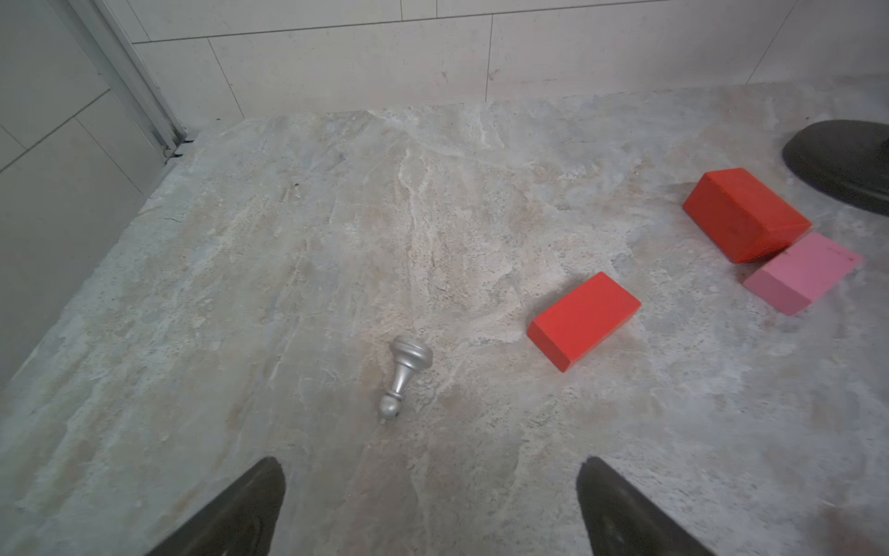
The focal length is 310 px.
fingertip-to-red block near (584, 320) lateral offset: 8 cm to the right
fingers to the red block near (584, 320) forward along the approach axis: 8 cm
